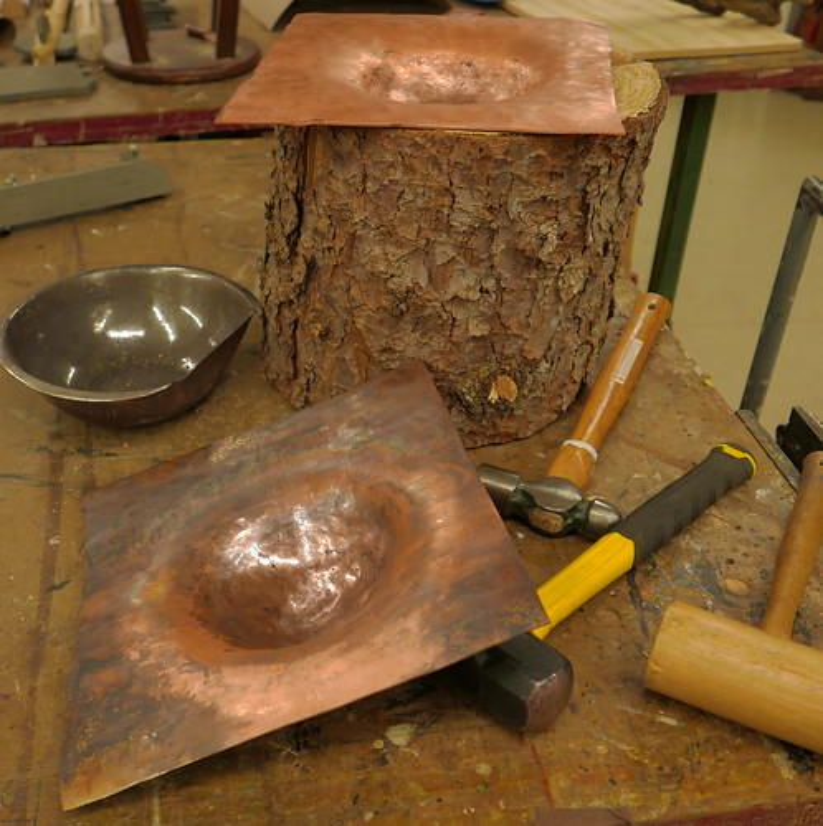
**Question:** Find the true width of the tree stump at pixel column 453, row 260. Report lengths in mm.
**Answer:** Approximately 311 mm

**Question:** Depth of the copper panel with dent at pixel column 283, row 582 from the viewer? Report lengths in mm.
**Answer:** Approximately 1047 mm

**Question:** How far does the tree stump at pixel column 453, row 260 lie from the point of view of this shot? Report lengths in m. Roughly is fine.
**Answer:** Approximately 1.14 m

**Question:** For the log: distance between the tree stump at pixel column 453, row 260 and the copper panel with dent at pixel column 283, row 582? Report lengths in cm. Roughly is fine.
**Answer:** Approximately 29 cm

